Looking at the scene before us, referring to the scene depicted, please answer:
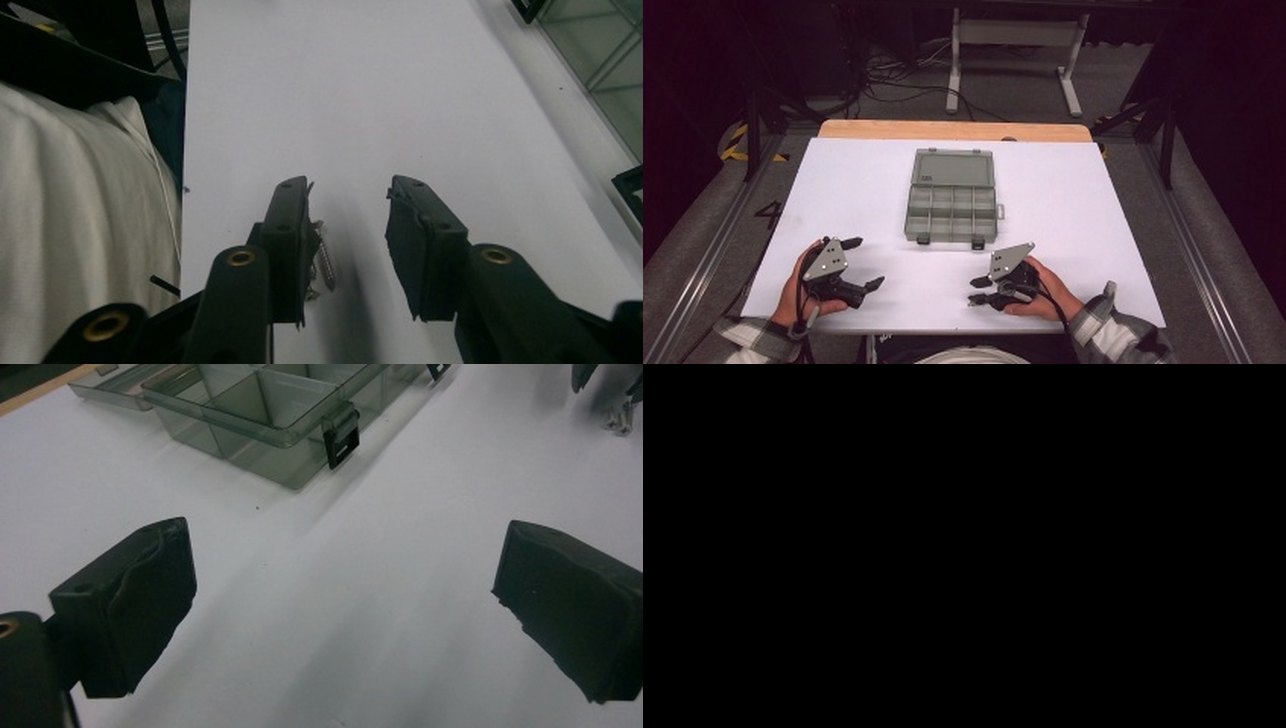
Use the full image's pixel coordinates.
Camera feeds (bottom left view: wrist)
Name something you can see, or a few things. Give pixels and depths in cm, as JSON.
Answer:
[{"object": "black latch", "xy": [342, 434], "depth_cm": 18.2}, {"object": "screws", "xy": [618, 416], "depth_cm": 20.1}]

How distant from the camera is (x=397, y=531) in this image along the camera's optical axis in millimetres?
166

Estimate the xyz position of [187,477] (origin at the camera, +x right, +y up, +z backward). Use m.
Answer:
(-0.087, 0.045, -0.215)

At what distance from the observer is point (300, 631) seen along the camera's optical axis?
138mm

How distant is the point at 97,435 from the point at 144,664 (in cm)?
26.4

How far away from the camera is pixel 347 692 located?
4.77 inches

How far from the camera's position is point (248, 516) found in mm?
185

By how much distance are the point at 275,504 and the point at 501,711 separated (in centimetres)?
14.2

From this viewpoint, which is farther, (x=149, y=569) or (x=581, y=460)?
(x=581, y=460)

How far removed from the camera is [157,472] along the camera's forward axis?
0.22 metres

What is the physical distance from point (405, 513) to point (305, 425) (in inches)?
2.71

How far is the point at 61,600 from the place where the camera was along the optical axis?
0.06m

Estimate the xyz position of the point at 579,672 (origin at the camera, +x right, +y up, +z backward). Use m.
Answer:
(0.053, -0.026, -0.066)

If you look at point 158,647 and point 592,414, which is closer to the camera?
point 158,647

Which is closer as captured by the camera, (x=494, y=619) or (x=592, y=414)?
(x=494, y=619)

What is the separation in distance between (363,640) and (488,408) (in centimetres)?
18.8

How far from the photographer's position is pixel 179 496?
0.666ft

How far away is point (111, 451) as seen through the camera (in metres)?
0.25
